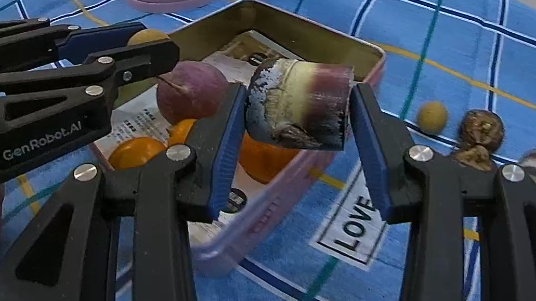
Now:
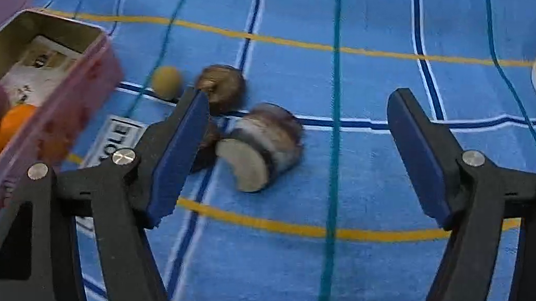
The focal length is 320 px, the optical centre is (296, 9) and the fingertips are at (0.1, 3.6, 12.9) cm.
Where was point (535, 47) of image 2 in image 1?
out of view
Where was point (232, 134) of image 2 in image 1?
[526, 171]
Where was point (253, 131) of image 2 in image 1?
out of view
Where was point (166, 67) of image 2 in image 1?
[433, 103]
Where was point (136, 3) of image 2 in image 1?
[375, 29]
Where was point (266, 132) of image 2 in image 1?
out of view
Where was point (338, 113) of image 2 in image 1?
out of view
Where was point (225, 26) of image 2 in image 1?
[470, 75]
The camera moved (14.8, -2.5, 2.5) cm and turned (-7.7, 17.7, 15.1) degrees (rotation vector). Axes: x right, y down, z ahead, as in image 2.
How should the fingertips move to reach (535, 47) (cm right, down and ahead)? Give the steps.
In image 1: out of view, so can't triangulate
Estimated depth ≈ 25.5 cm
Right of the camera ≈ 24.0 cm
Down from the camera ≈ 3.8 cm
Offset = (right, down, depth) − fingertips = (24.0, 3.8, 25.5) − (0.1, 3.6, 12.9) = (23.9, 0.2, 12.6) cm
Would closing now pinch that exact spot? no
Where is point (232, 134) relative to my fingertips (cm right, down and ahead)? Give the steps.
In image 1: (526, 171)
Lens distortion: too large to triangulate
Estimated depth ≈ 16.8 cm
Right of the camera ≈ -3.6 cm
Down from the camera ≈ 7.0 cm
Offset = (right, down, depth) − fingertips = (-3.6, 7.0, 16.8) − (0.1, 3.6, 12.9) = (-3.7, 3.4, 3.9) cm
Would closing now pinch that exact spot? no
